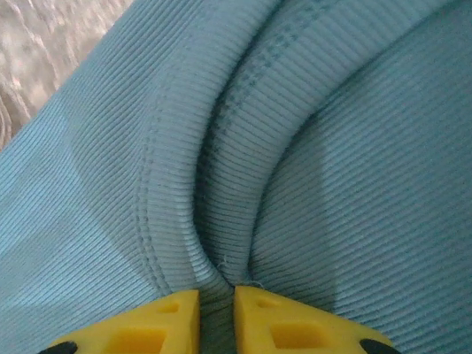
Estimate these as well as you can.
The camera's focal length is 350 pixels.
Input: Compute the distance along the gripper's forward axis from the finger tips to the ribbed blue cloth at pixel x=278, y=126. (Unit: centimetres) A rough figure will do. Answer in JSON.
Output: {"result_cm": 1}
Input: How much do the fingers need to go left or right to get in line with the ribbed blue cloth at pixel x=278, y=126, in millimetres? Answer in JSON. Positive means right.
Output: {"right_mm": 14}
